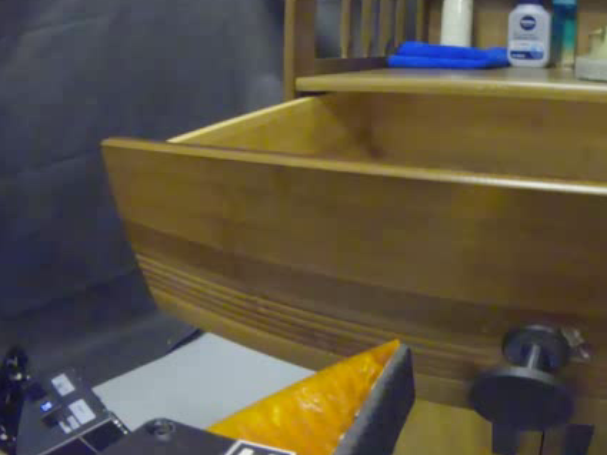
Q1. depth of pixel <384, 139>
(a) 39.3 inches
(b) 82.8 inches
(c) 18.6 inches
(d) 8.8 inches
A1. c

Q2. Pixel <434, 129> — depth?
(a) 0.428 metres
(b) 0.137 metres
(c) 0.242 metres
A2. a

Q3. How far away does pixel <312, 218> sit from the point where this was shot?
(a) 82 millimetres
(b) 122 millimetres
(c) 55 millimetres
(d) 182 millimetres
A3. d

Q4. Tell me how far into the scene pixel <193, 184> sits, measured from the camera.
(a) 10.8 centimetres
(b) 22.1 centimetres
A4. b

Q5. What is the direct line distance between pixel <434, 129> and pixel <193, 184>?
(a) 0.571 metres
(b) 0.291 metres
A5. b

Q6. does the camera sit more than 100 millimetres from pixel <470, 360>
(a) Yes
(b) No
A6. a

